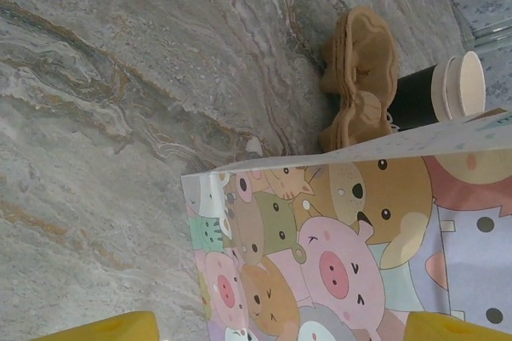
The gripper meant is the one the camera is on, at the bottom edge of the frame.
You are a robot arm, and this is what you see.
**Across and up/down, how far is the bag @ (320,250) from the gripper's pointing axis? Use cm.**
2.3 right and 3.4 down

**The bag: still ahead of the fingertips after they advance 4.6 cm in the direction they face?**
yes

